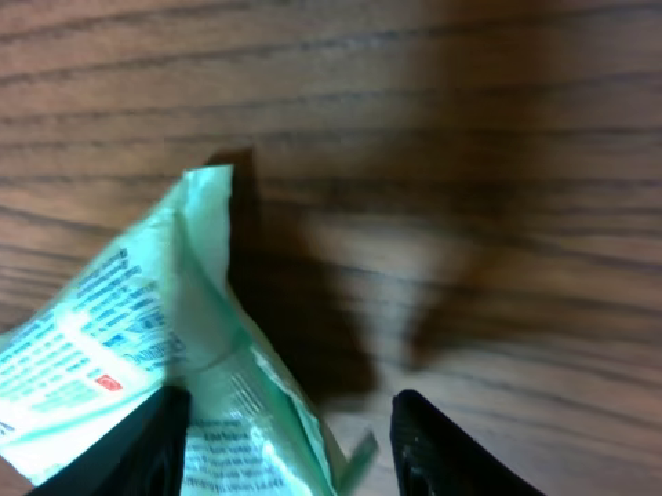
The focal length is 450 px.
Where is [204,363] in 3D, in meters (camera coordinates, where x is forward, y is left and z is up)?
(0.088, 0.025, -0.023)

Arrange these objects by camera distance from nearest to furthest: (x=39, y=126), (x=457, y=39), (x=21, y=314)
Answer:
1. (x=457, y=39)
2. (x=39, y=126)
3. (x=21, y=314)

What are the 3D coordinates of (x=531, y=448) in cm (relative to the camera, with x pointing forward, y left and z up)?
(10.7, -4.6, -4.6)

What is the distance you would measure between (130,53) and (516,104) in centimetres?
6.9

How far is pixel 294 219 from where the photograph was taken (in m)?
0.091

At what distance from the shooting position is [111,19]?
0.257ft

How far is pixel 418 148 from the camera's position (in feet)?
0.261

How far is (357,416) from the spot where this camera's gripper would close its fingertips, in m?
0.026

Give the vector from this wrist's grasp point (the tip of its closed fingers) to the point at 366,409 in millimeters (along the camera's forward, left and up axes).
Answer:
(18, -17, -6)

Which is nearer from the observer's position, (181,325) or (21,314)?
(181,325)

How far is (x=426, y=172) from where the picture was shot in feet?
0.267

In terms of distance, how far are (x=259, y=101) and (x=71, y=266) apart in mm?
69

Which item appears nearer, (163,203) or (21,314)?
(163,203)

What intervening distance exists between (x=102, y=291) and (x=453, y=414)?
83 millimetres

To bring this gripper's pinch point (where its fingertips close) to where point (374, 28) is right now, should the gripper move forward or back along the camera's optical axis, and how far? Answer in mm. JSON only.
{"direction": "back", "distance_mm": 23}

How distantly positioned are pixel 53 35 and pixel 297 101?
0.165 ft

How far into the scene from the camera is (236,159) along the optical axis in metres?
0.087

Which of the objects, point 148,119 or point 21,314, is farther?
point 21,314

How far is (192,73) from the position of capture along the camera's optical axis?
0.264ft

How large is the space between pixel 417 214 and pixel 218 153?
40 millimetres

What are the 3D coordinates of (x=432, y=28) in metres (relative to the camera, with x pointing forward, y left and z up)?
(0.070, -0.016, 0.034)

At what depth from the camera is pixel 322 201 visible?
8.8 cm

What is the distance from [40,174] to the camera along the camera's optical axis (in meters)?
0.098

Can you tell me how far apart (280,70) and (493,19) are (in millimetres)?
34

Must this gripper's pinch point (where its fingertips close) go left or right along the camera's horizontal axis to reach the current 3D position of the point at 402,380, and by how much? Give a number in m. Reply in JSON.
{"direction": "right", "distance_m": 0.025}

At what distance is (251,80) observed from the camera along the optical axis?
79 mm

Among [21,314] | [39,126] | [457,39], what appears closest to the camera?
[457,39]
